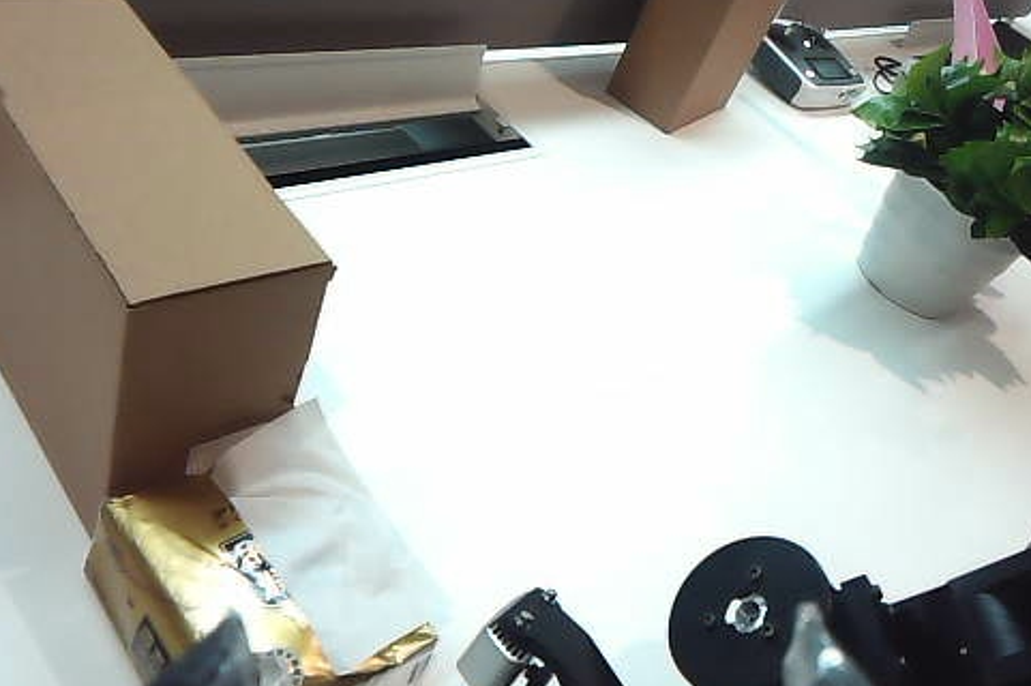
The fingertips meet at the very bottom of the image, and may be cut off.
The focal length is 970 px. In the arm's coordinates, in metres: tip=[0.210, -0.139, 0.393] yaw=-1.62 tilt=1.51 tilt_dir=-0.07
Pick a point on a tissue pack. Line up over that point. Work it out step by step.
Tissue pack: pixel (253, 594)
Where the gripper would land: below the image
Offset right in the image ≈ -0.057 m
Offset up in the image ≈ 0.219 m
Image right, in the arm's axes = (cos(yaw), sin(yaw)) = (cos(-1.62), sin(-1.62)) = (-0.049, -0.999)
Image up, in the arm's axes = (-sin(yaw), cos(yaw)) = (0.999, -0.049)
Move = offset right × image right + offset up × image up = -0.057 × (-0.049, -0.999) + 0.219 × (0.999, -0.049) = (0.222, 0.046) m
Target = tip + move = (0.210, -0.139) + (0.222, 0.046) = (0.432, -0.093) m
Distance to move = √(0.222² + 0.046²) = 0.227 m
Lined up already (within 0.02 m)? 0.227 ≥ 0.02, so no
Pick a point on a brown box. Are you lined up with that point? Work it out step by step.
Brown box: pixel (116, 243)
Where the gripper would land: below the image
Offset right in the image ≈ -0.148 m
Offset up in the image ≈ 0.280 m
Image right, in the arm's axes = (cos(yaw), sin(yaw)) = (cos(-1.62), sin(-1.62)) = (-0.049, -0.999)
Image up, in the arm's axes = (-sin(yaw), cos(yaw)) = (0.999, -0.049)
Move = offset right × image right + offset up × image up = -0.148 × (-0.049, -0.999) + 0.280 × (0.999, -0.049) = (0.287, 0.134) m
Target = tip + move = (0.210, -0.139) + (0.287, 0.134) = (0.497, -0.005) m
Distance to move = √(0.287² + 0.134²) = 0.317 m
Lined up (within 0.02 m)? 0.317 ≥ 0.02, so no
